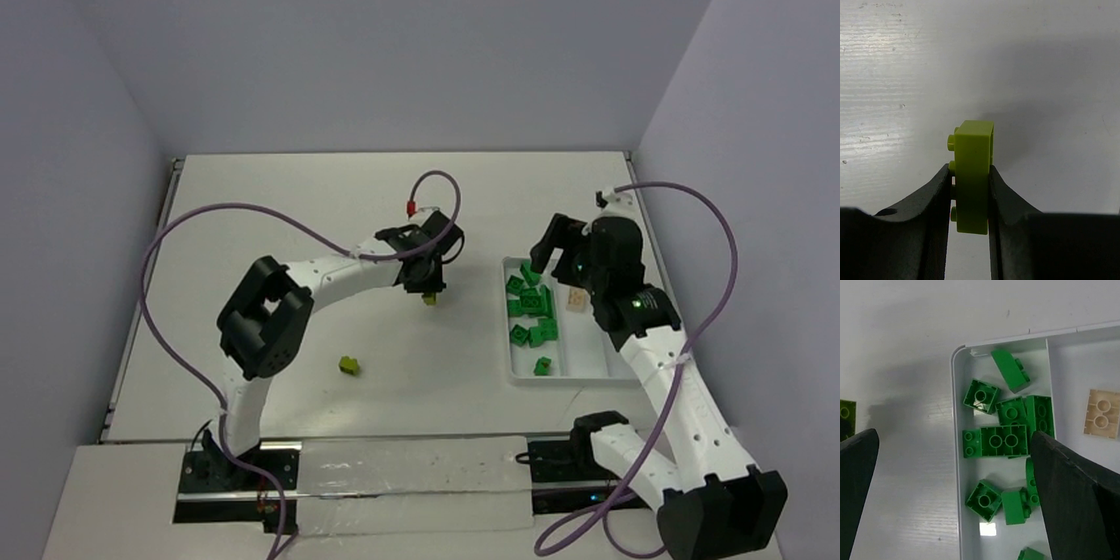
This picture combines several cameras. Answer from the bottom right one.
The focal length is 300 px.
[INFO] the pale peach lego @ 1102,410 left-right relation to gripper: Right
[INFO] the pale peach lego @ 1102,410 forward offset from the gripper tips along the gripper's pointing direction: 10 cm
